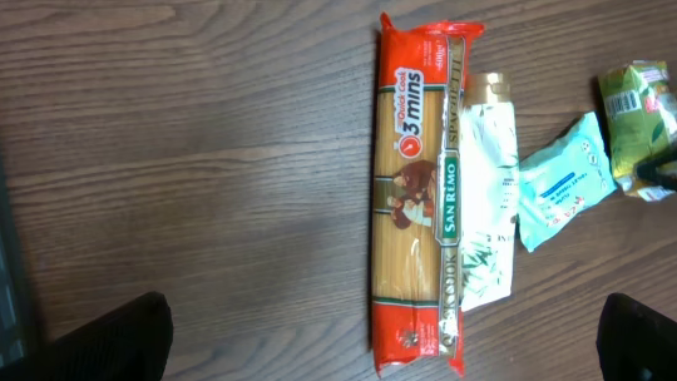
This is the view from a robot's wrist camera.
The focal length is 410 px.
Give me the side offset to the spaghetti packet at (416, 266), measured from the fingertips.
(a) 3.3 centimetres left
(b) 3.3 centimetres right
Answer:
b
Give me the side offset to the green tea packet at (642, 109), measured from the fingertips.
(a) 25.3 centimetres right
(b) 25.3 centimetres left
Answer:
a
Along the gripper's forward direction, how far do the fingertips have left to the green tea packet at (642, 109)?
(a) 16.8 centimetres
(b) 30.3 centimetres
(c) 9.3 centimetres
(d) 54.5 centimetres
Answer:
b
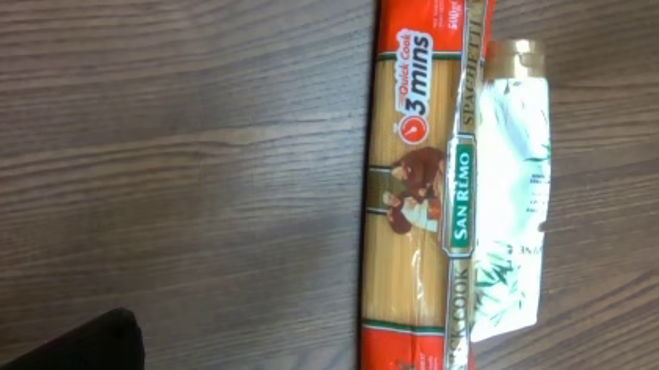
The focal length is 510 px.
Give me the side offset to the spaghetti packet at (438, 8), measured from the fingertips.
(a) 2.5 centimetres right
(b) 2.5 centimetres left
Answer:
a
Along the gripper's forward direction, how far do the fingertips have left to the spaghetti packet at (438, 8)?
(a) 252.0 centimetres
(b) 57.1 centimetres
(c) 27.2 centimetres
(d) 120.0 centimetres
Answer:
c
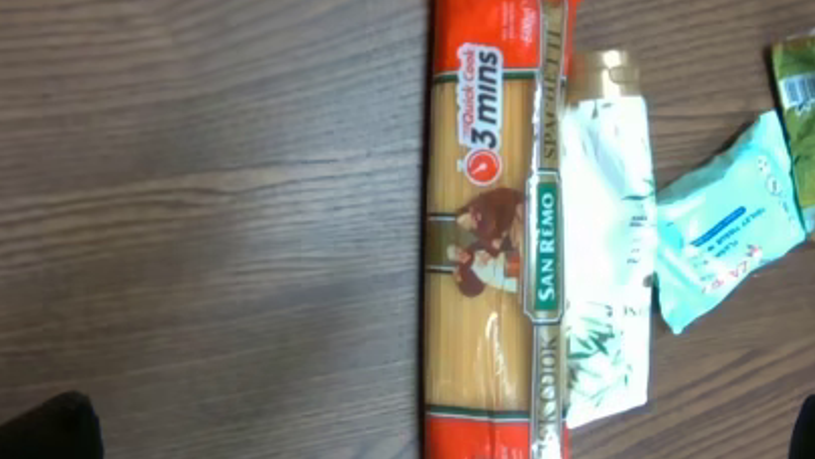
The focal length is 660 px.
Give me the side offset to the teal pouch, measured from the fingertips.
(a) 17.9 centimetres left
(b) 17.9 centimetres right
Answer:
b
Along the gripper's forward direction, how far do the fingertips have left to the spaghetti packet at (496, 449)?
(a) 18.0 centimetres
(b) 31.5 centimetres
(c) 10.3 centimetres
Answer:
a
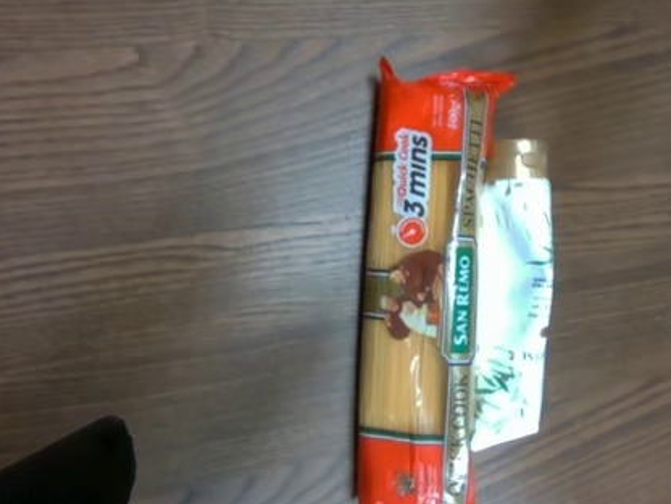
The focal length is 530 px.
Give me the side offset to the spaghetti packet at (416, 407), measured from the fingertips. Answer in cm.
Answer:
1.2 centimetres right
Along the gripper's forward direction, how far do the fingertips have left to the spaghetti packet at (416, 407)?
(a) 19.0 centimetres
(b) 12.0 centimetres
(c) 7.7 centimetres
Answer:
a
